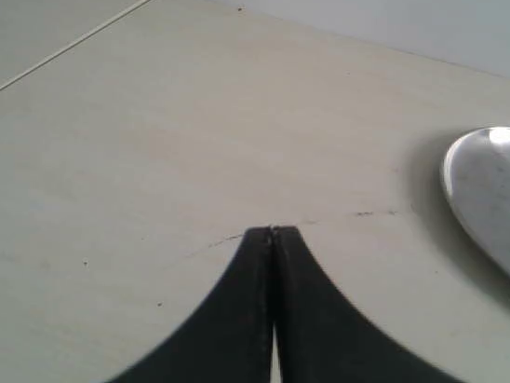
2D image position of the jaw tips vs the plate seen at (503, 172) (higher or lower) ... lower
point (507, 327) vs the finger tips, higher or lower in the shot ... lower
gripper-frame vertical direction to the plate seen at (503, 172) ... down
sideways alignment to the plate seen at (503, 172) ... 22.9 cm to the right
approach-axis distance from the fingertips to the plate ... 31.0 cm
